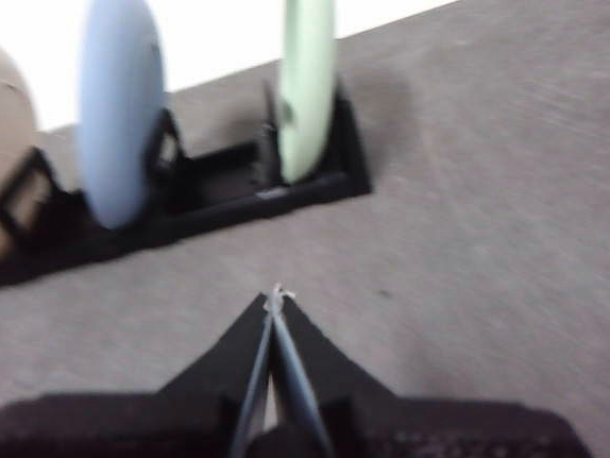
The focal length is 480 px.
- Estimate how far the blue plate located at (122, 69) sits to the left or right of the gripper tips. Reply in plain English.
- Just about 0.104 meters to the left.
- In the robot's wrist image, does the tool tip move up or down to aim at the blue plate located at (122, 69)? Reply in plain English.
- Up from the camera's view.
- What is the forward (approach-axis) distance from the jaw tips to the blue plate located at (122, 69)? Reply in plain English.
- 0.220 meters more.
